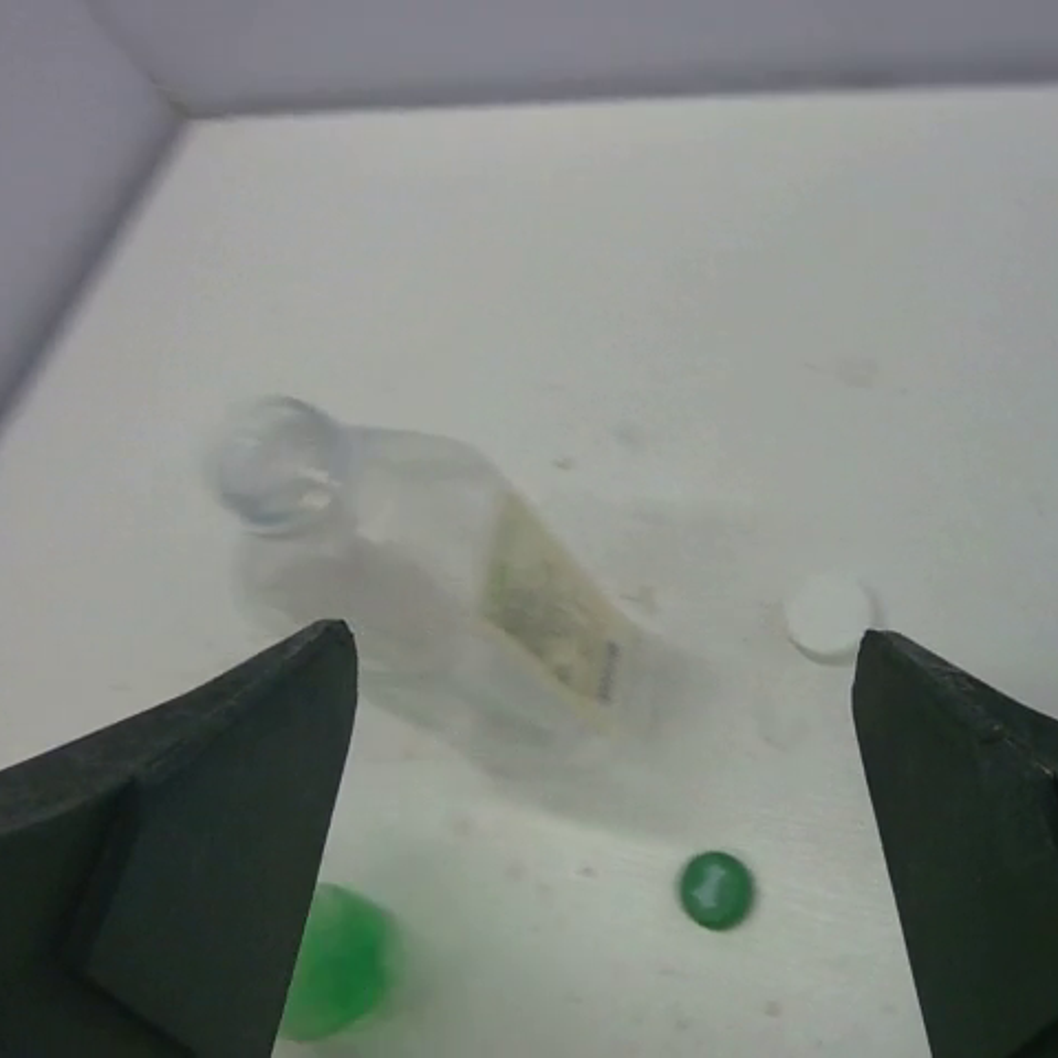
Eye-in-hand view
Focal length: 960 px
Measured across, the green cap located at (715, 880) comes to 0.03 m.
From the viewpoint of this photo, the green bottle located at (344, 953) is 0.39 m away.
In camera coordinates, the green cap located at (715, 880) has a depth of 0.39 m.
